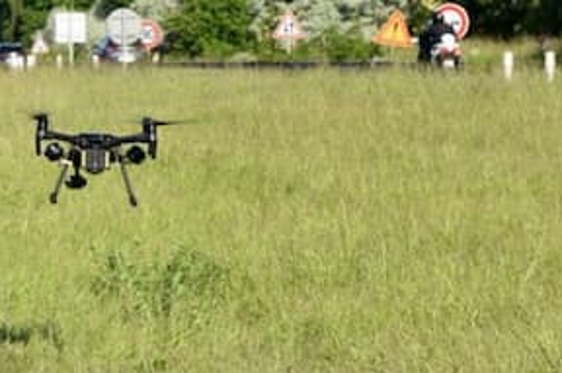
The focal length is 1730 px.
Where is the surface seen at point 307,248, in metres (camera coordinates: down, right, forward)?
(0.45, 0.19, 12.70)

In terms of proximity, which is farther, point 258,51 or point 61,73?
point 258,51

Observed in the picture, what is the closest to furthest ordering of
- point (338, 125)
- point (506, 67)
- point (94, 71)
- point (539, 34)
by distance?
point (338, 125) < point (506, 67) < point (94, 71) < point (539, 34)

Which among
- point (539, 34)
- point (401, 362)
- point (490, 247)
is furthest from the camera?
point (539, 34)

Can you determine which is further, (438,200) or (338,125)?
(338,125)

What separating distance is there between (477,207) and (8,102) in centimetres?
1491

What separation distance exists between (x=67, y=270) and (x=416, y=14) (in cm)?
6260

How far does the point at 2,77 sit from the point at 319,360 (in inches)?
1045

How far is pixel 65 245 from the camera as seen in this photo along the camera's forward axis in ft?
43.7

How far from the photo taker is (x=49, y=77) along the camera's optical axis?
3485cm

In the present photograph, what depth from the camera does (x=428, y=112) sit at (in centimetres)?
2330

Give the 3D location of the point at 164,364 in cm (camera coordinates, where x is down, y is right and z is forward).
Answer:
(94, -62, 922)

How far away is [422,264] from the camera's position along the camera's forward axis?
12.0 m

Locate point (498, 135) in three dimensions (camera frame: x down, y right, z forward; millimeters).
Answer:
(-593, 2522, 20360)

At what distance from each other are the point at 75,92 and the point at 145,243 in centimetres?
1640

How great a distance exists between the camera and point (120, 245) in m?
13.3

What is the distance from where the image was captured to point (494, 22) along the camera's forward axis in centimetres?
7060

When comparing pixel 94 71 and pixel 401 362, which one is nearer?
pixel 401 362

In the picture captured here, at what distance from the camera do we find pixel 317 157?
1847cm

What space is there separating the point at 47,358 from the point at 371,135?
11.6 meters

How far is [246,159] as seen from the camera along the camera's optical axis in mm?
18477

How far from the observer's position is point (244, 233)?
44.8 ft

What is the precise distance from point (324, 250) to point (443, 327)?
8.93ft
